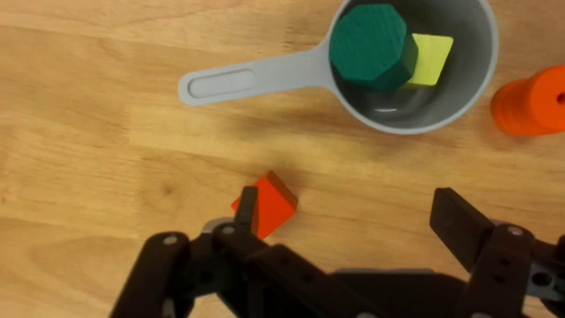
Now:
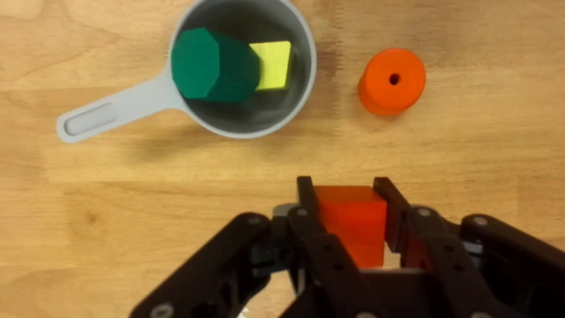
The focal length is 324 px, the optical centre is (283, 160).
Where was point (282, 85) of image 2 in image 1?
[433, 83]
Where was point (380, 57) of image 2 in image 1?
[553, 71]
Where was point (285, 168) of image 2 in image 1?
[393, 172]
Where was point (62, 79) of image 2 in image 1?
[167, 35]
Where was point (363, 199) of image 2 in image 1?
moved
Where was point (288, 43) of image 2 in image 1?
[450, 39]
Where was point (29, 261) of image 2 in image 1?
[88, 224]
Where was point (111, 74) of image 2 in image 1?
[222, 39]
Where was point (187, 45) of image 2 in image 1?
[361, 19]
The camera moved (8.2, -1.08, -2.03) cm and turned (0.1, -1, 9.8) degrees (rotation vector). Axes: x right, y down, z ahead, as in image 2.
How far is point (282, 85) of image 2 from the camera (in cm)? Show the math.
Match in image 1: (433, 83)
Lens distortion: small
Corrected for the turn = (433, 83) rotated by (-0.1, 1, -9.8) degrees = (424, 58)
Disparity in x = 424 - 282 = 142 px
Pixels from centre = 424 - 283 = 141 px
Depth = (focal length · move right - pixels from centre · move ahead) / disparity = (324 · 8.2 - 141 · (-2.03)) / 142 = (2656.8 - (-286.23)) / 142 = 2943.03 / 142 = 20.7 cm
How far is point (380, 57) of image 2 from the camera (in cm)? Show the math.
Match in image 1: (553, 71)
Lens distortion: small
Corrected for the turn = (553, 71) rotated by (-0.1, 1, -9.8) degrees = (543, 25)
Disparity in x = 543 - 380 = 163 px
Pixels from centre = 543 - 283 = 260 px
Depth = (focal length · move right - pixels from centre · move ahead) / disparity = (324 · 8.2 - 260 · (-2.03)) / 163 = (2656.8 - (-527.8)) / 163 = 3184.6 / 163 = 19.5 cm
